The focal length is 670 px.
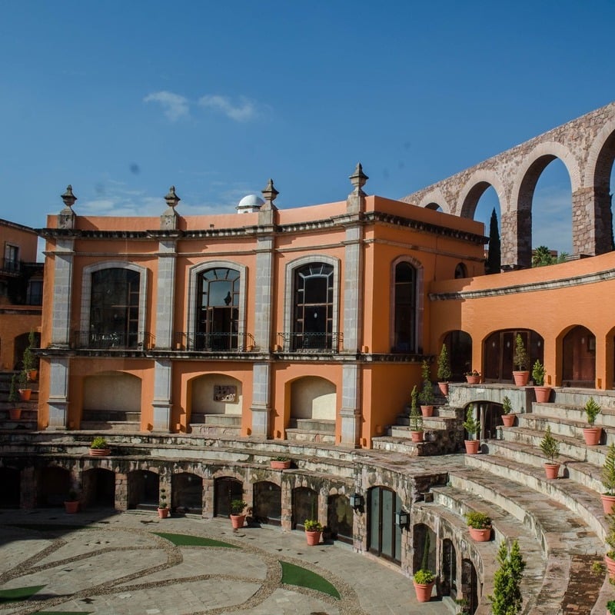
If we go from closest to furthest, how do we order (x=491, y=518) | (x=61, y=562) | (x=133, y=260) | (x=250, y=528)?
(x=491, y=518), (x=61, y=562), (x=250, y=528), (x=133, y=260)

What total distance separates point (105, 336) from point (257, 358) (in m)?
7.04

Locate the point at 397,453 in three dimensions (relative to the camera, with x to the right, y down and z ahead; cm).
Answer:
(299, 489, 2241)

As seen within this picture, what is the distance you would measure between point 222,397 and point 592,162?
1772cm

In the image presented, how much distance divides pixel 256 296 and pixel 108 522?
32.7ft

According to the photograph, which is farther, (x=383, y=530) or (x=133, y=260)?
(x=133, y=260)

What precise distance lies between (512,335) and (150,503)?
15.1m

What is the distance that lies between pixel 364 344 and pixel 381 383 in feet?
5.13

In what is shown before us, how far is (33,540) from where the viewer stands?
21.9m

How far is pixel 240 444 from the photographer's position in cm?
2567

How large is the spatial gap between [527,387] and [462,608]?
28.5 feet

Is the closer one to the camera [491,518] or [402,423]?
[491,518]

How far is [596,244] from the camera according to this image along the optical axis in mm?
26656

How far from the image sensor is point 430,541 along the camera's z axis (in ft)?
59.4

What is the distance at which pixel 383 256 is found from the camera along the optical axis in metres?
24.7

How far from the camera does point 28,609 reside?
16.5 meters

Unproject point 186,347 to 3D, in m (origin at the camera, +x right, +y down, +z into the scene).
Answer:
(-5.00, 1.63, 27.70)

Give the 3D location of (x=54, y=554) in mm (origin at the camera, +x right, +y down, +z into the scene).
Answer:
(-7710, 7522, 20422)

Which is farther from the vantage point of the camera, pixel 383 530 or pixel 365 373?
pixel 365 373

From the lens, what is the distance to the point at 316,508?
22.9 metres

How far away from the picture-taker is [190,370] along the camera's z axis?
27688 mm

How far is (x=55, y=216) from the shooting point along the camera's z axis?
28703 millimetres

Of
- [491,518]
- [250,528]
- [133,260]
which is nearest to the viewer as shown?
[491,518]
